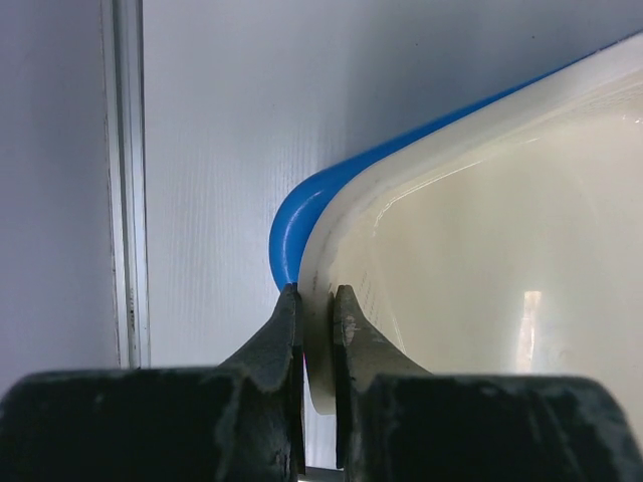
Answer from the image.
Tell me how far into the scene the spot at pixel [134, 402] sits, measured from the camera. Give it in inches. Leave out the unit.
1.3

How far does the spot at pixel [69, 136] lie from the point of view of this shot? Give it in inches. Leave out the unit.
12.3

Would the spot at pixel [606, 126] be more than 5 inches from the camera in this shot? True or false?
true

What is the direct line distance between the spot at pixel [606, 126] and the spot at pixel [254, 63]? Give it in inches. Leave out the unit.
10.2

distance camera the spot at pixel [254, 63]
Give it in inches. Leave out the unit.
11.7

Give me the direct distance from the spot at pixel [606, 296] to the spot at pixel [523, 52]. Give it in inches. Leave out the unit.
7.7

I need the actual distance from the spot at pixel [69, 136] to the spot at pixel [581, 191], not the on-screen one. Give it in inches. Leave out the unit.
15.7

